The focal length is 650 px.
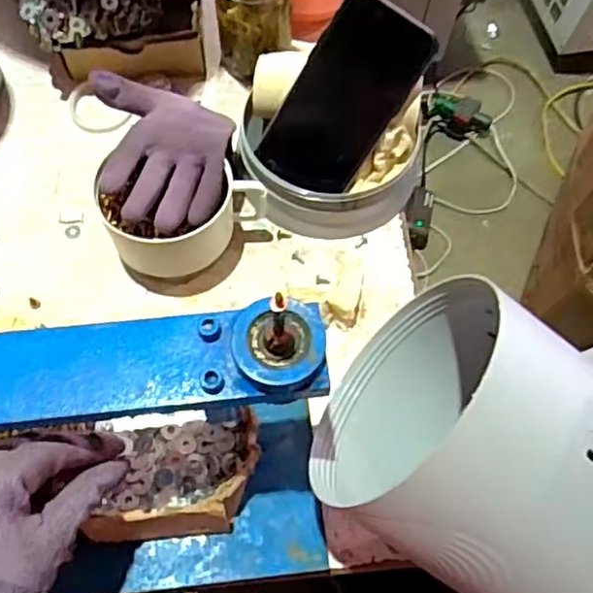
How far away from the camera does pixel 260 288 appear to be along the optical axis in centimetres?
55.7

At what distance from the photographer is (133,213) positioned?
493 mm

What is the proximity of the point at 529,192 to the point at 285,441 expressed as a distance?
3.635 ft

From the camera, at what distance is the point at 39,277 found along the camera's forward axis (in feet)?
1.818

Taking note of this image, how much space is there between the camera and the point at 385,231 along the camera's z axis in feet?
1.932

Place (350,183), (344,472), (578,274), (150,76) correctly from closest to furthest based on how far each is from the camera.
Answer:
(344,472) → (350,183) → (150,76) → (578,274)

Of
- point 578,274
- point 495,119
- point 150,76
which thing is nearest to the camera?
point 150,76

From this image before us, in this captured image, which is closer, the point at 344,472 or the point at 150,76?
the point at 344,472

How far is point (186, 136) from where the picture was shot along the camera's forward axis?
524mm

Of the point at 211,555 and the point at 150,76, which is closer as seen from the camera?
the point at 211,555

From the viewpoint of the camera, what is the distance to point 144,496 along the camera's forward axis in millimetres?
446

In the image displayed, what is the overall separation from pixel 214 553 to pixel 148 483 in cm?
6.7

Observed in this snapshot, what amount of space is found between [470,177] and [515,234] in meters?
0.160

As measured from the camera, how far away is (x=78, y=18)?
0.579 m

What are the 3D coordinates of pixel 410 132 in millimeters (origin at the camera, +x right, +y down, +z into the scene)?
(97, -140, 553)

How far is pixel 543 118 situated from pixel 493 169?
0.198m

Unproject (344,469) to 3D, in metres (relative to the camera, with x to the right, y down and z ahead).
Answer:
(0.032, 0.115, 0.438)

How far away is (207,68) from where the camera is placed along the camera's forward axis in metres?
0.666

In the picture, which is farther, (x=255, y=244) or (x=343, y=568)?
(x=255, y=244)

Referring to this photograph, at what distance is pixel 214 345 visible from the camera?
35.0 cm

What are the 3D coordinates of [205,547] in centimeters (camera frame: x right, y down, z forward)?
(-6.3, 17.4, 45.7)

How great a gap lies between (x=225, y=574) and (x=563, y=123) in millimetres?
1420

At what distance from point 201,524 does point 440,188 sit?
1076 mm
